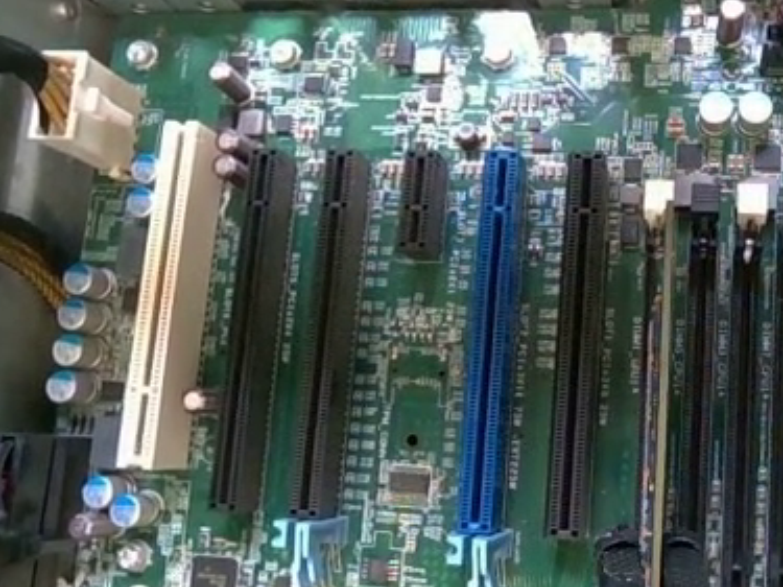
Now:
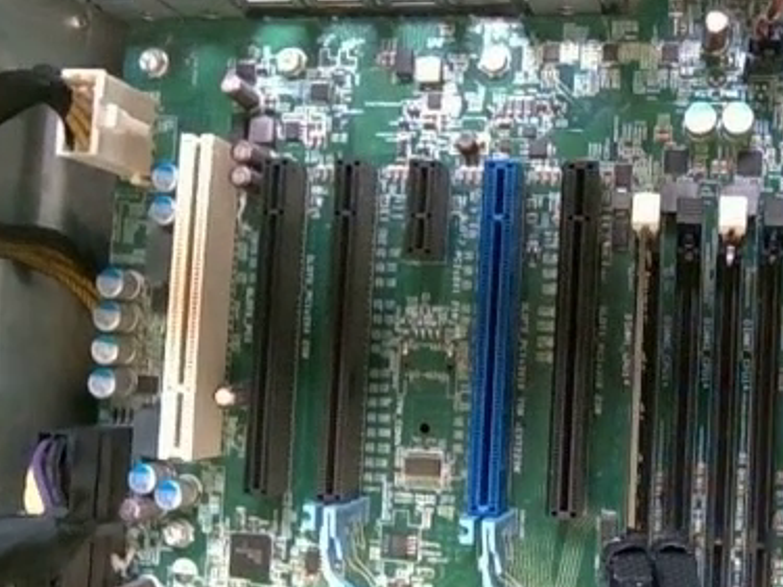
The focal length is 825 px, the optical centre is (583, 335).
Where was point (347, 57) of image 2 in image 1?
[344, 50]
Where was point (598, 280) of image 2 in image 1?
[604, 280]
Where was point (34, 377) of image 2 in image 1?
out of view
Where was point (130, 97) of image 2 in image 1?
[114, 84]
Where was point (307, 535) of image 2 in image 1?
[278, 557]
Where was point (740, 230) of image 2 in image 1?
[760, 221]
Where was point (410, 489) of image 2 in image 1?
[394, 508]
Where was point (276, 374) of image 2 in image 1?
[252, 376]
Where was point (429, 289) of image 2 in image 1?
[422, 289]
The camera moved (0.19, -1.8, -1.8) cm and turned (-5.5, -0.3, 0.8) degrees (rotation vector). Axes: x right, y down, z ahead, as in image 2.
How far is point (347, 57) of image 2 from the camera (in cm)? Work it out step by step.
Match in image 1: (344, 50)
Lens distortion: small
Without the rotation = (344, 50) rotated by (5.5, 0.3, -0.8) degrees = (335, -38)
Parallax in y = -38 - 57 = -95 px
Pixels from centre = -38 - 335 = -373 px
Depth = (focal length * move down - pixels from centre * move ahead) / parallax = (825 * (-1.8) - (-373) * (-1.8)) / (-95) = (-1485 - 671.4) / (-95) = -2156.4 / (-95) = 22.7 cm
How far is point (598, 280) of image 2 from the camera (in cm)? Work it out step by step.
Match in image 1: (604, 280)
Lens distortion: small
Without the rotation = (604, 280) rotated by (5.5, 0.3, -0.8) degrees = (607, 199)
Parallax in y = 199 - 280 = -81 px
Pixels from centre = 199 - 335 = -136 px
Depth = (focal length * move down - pixels from centre * move ahead) / parallax = (825 * (-1.8) - (-136) * (-1.8)) / (-81) = (-1485 - 244.8) / (-81) = -1729.8 / (-81) = 21.4 cm
